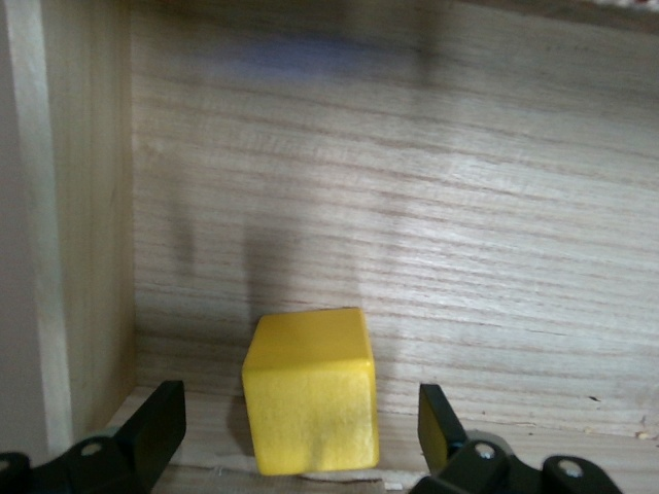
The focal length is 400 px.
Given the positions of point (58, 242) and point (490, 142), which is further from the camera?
point (490, 142)

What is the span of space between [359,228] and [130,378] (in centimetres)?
13.2

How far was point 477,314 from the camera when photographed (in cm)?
19.0

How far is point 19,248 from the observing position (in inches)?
7.84

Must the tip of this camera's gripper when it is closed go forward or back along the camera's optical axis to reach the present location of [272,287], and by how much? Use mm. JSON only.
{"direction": "forward", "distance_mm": 22}

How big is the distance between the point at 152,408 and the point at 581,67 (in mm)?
206

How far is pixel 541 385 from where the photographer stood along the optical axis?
20.1cm

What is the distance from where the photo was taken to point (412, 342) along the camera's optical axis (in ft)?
0.635

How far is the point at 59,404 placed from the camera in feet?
0.472

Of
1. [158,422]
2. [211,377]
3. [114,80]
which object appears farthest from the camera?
[211,377]

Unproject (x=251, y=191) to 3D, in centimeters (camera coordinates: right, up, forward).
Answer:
(-3.5, 2.5, 17.4)

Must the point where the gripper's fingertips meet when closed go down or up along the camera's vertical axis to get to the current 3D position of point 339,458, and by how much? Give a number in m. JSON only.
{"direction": "down", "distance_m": 0.022}

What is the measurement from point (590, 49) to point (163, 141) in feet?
0.588

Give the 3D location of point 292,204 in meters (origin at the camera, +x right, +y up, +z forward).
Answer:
(-0.017, 0.019, 0.175)

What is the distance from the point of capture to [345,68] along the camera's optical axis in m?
0.160

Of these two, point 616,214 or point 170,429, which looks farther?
point 616,214

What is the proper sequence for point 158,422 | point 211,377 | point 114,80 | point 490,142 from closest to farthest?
point 158,422 < point 114,80 < point 490,142 < point 211,377

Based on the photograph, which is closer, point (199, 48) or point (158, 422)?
point (158, 422)

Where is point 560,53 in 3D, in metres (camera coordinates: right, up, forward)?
(0.092, 0.079, 0.160)

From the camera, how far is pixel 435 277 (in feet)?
0.606

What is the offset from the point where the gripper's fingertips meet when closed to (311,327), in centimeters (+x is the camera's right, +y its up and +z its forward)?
(0.2, 2.6, 0.7)

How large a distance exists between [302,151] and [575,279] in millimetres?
139

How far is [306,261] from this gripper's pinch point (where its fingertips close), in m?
0.057

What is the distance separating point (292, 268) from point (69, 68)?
10.9 cm

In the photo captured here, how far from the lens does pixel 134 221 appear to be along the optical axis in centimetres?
17.7

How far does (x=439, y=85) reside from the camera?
0.533ft
